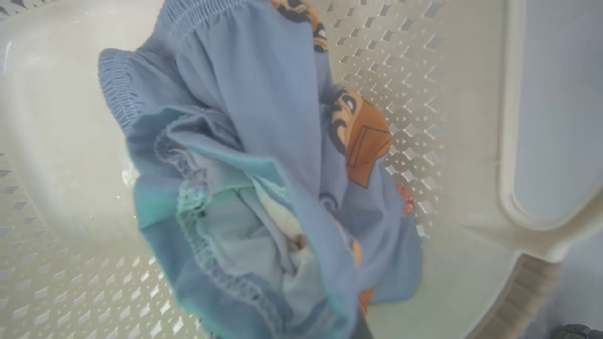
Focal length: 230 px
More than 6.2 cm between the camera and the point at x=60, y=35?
yes
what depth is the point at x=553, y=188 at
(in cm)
24.9 cm
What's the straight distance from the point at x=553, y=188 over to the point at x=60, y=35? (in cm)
46.9 cm
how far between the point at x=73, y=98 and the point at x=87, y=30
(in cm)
4.6 cm
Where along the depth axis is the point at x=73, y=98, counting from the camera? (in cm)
15.0 cm
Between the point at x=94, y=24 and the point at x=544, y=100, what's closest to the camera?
the point at x=94, y=24
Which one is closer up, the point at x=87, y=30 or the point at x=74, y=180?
the point at x=87, y=30
